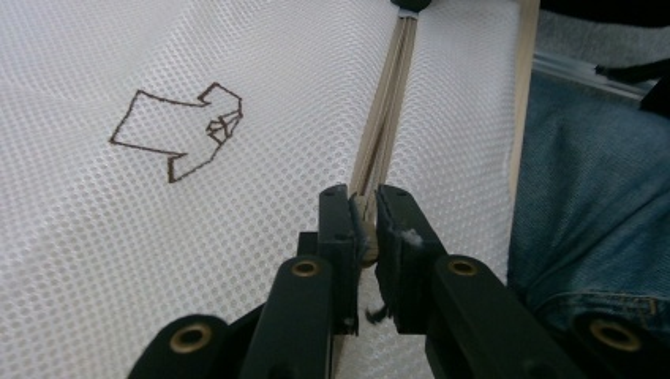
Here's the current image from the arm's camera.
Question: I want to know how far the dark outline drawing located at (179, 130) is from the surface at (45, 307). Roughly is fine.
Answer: 10 cm

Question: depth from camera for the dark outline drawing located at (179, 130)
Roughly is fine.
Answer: 18 cm

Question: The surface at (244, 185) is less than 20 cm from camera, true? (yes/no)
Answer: yes

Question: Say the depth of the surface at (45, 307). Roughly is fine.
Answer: 14 cm

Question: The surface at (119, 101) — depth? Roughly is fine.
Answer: 18 cm

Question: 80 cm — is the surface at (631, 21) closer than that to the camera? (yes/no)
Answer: no

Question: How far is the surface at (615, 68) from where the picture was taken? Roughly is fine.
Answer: 121 cm

